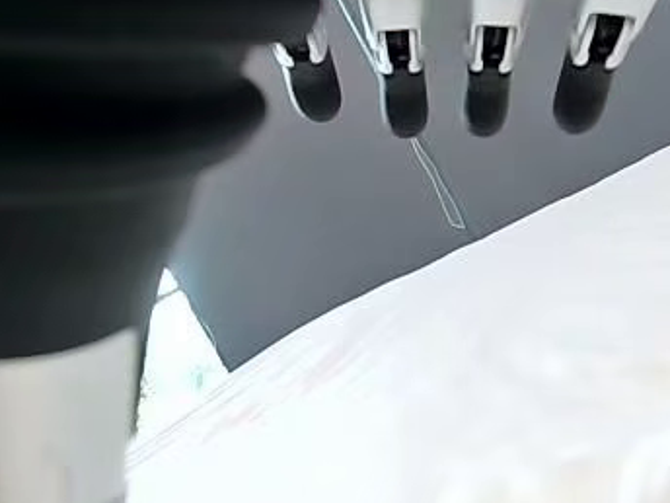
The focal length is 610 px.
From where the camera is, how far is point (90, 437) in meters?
0.085

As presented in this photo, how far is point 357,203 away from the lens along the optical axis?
4.845 ft

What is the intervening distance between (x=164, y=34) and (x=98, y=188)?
16 millimetres

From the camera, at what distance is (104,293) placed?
7.0cm

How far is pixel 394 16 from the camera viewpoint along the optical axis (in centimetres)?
16.4

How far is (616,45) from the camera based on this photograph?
159 millimetres

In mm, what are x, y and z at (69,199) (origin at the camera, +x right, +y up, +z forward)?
(-25, 5, 62)

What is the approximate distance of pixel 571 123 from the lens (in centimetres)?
18.9

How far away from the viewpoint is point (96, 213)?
6.4 cm

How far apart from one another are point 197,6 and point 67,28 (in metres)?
0.011

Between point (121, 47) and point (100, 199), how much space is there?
0.050 ft

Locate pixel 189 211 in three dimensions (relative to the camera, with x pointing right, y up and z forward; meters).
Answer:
(-0.017, 0.005, 0.074)

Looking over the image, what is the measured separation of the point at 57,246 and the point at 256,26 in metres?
0.029

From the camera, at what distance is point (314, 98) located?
0.630 feet

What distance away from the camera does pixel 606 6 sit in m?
0.145

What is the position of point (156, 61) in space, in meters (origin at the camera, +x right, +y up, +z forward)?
(-0.016, 0.018, 0.059)
